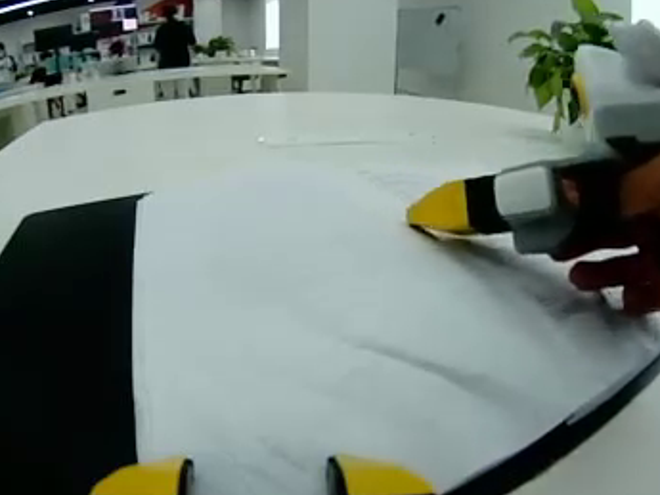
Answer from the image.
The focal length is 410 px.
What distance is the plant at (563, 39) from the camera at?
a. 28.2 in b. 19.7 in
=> a
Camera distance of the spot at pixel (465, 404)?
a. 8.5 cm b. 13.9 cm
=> b
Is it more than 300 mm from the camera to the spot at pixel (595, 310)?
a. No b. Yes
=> a
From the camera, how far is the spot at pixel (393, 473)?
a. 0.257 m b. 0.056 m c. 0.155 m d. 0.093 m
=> d
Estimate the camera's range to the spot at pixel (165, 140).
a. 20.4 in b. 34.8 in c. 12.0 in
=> a
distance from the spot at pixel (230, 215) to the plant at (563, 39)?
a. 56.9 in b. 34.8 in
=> b
